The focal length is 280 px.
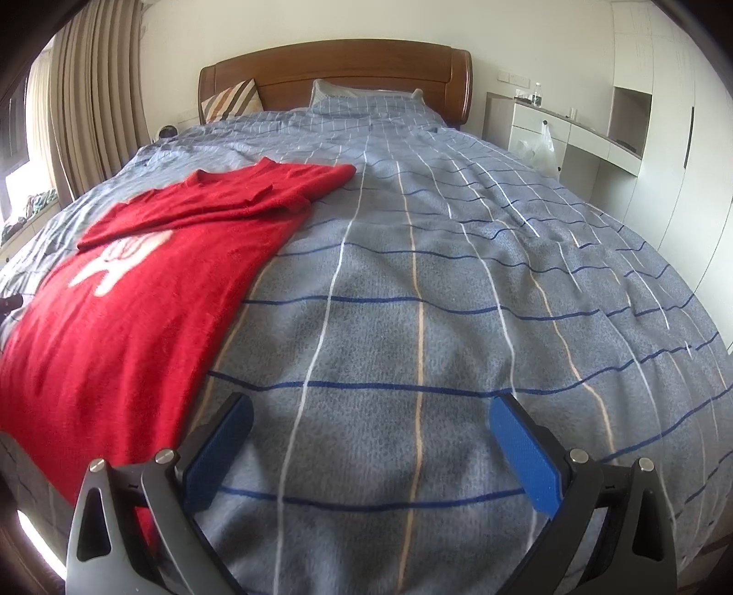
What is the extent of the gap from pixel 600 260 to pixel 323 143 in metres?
0.55

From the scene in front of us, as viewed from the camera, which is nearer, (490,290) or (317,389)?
(317,389)

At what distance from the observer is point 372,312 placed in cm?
14.1

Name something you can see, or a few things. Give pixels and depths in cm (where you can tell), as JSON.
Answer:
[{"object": "wooden headboard", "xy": [335, 69]}, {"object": "grey-blue checked bedspread", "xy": [435, 284], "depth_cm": 16.7}, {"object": "sweater", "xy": [138, 302], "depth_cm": 13.6}]

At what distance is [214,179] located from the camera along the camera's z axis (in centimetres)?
37.7

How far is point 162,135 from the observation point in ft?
4.38

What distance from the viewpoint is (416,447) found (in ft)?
0.32

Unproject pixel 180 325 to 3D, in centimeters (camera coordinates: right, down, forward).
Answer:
(-9.9, 0.6, 12.4)

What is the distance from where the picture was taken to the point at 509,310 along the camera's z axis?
15.3 cm

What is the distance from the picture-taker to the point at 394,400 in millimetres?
110

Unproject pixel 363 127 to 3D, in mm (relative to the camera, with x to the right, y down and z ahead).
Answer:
(-23, -704, 887)

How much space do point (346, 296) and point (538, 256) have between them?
164 millimetres

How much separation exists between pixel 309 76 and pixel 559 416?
1.94 meters

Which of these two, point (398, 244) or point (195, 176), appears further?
point (195, 176)

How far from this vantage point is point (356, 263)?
166 mm

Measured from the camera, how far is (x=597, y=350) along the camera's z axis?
0.440ft

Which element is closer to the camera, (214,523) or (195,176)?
(214,523)

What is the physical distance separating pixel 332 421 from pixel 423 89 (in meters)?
1.88
